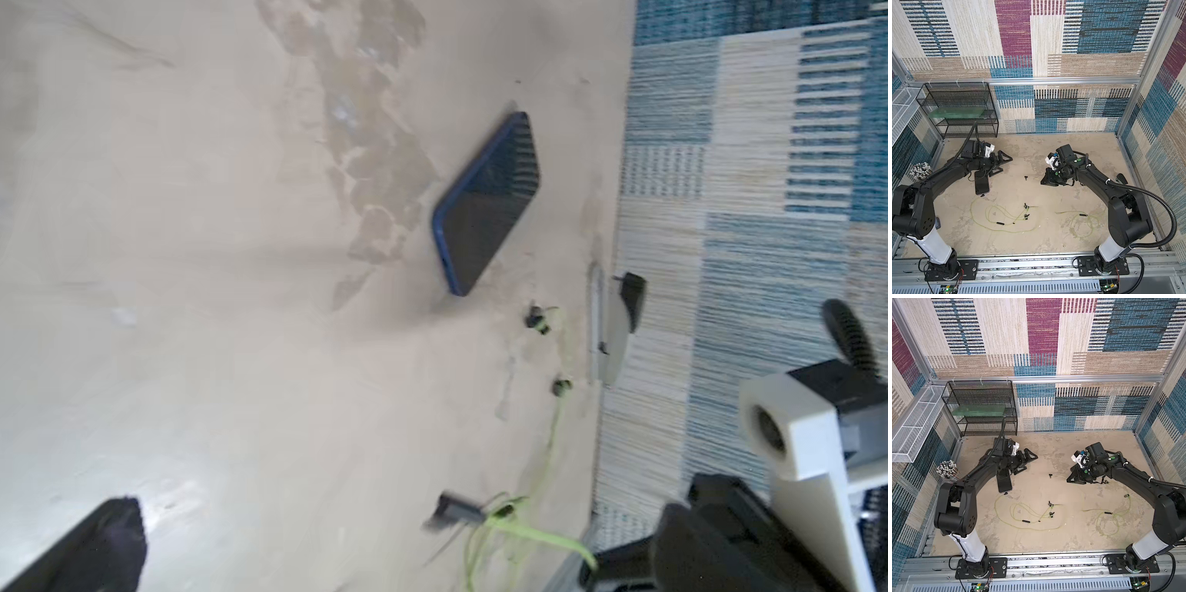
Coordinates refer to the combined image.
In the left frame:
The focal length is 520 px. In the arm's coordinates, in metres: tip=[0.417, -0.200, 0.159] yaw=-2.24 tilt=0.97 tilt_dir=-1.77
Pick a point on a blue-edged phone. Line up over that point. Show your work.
Blue-edged phone: pixel (488, 204)
Spot straight below the gripper: (93, 371)
Error right in the image ≈ 0.262 m
Error up in the image ≈ 0.047 m
Image right, in the arm's axes = (cos(yaw), sin(yaw)) = (cos(-2.24), sin(-2.24)) = (-0.620, -0.784)
Image up, in the arm's axes = (-sin(yaw), cos(yaw)) = (0.784, -0.620)
Move = error right · image right + error up · image up = 0.262 · (-0.620, -0.784) + 0.047 · (0.784, -0.620) = (-0.126, -0.235) m
Goal = tip + move = (0.417, -0.200) + (-0.126, -0.235) = (0.291, -0.435) m
Distance to move = √((-0.126)² + (-0.235)²) = 0.267 m
Already lined up (within 0.02 m)? 0.267 ≥ 0.02, so no
